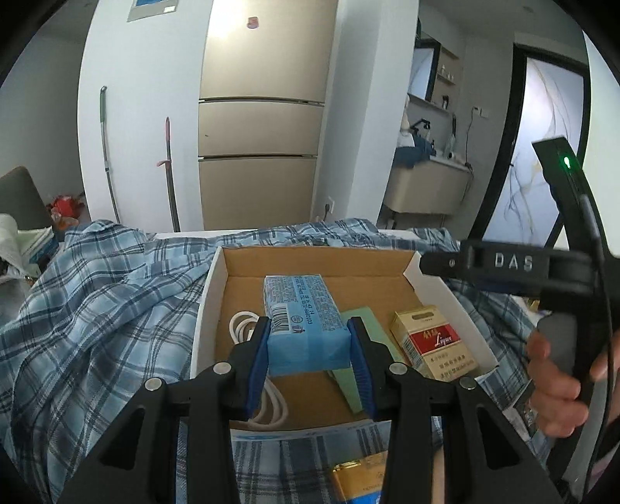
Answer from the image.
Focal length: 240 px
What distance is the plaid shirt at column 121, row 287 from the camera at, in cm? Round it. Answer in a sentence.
The plaid shirt at column 121, row 287 has a depth from the camera of 20 centimeters.

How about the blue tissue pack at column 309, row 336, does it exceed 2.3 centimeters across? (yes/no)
Yes

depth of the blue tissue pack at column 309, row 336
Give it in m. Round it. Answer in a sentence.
The estimated depth of the blue tissue pack at column 309, row 336 from the camera is 0.11 meters.

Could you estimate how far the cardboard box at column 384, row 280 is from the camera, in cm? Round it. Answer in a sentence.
The cardboard box at column 384, row 280 lies at roughly 29 centimeters from the camera.

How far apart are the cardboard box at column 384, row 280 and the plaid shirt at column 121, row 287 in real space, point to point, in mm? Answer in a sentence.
The Euclidean distance from the cardboard box at column 384, row 280 to the plaid shirt at column 121, row 287 measures 317 millimeters.

